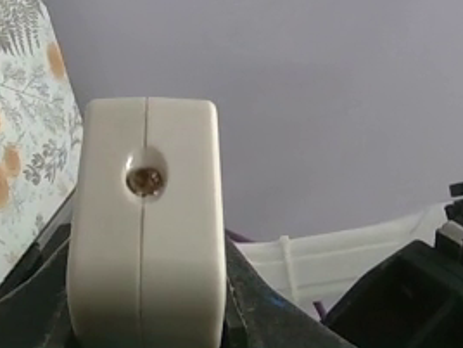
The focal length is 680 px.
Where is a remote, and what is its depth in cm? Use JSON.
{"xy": [144, 310], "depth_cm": 8.6}
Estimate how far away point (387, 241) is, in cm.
49.3
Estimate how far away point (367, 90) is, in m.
0.75
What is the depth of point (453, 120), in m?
0.74
